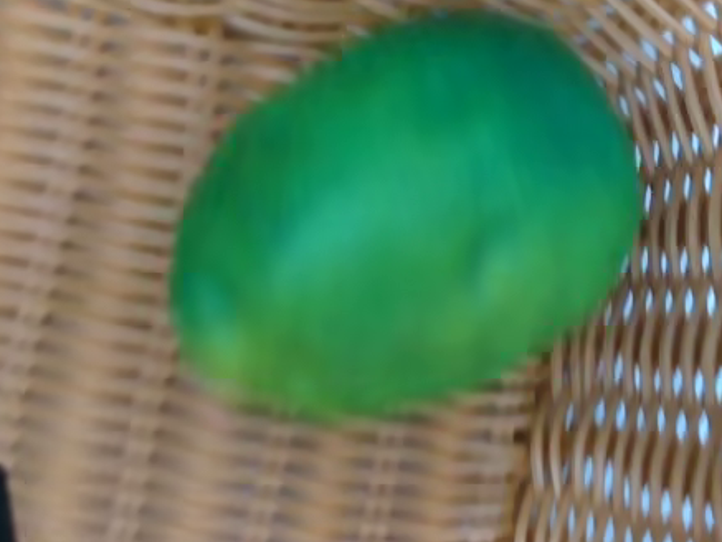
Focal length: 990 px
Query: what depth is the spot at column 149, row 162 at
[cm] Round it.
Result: About 22 cm.
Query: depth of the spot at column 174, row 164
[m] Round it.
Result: Around 0.23 m.
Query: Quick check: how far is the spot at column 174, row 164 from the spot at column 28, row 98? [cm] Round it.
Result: Best guess: 3 cm.
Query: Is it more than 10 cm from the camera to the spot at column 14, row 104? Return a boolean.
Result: true
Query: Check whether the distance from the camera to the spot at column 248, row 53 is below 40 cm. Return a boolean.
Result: true
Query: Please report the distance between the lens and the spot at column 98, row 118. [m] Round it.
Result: Estimated at 0.22 m.
